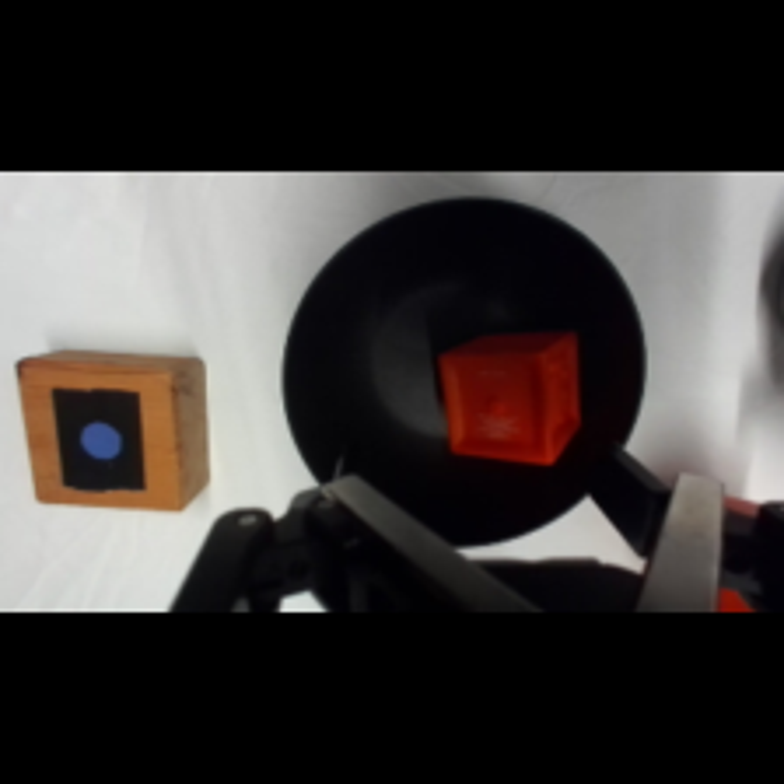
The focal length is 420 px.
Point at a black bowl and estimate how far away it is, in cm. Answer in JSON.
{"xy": [362, 372], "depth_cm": 26.3}
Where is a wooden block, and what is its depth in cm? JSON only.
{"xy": [152, 407], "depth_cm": 23.7}
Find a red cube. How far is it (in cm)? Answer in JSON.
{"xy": [512, 397], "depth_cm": 21.0}
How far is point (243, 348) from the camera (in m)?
0.266
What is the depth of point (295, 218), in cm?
24.8
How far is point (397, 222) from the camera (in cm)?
19.8
